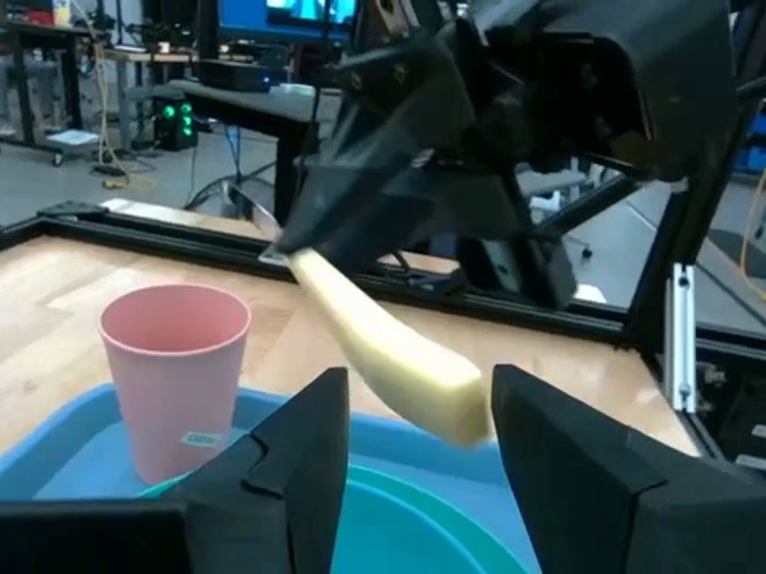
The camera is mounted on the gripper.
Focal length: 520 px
Gripper-to-light-blue tray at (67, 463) alignment offset, please. Report lengths in m. Slide 0.200 m left and 0.156 m down.
Tell me whether the pink cup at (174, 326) is left or right of the end effector. From what I can see, left.
With 0.08 m more along my pointing direction, would I still be short of the light-blue tray? yes
